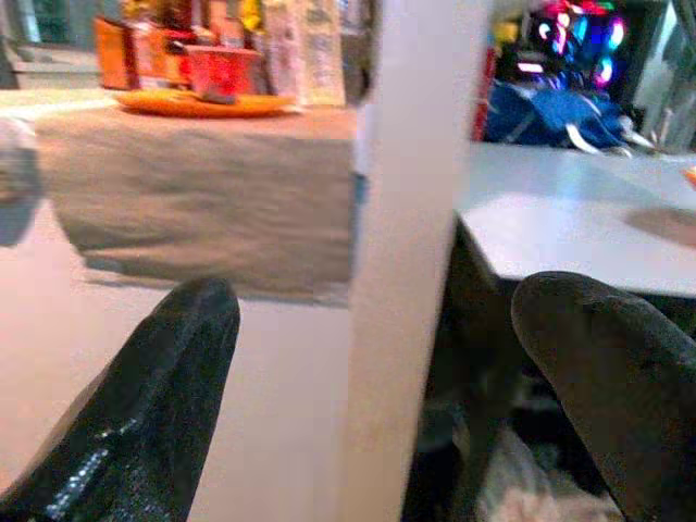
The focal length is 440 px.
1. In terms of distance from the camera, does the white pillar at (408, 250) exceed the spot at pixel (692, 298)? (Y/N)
Y
